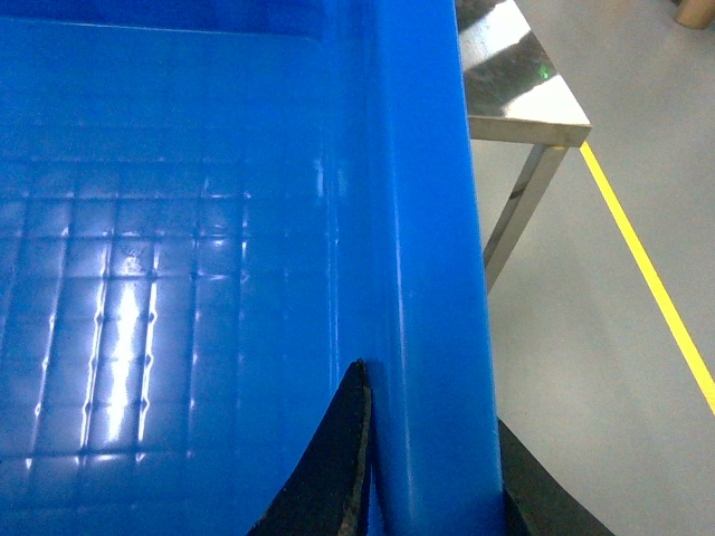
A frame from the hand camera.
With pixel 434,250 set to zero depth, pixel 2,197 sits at 0.154m.
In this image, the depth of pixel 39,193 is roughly 0.229m.
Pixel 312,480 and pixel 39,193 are 0.242m apart.
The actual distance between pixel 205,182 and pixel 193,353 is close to 0.090m.
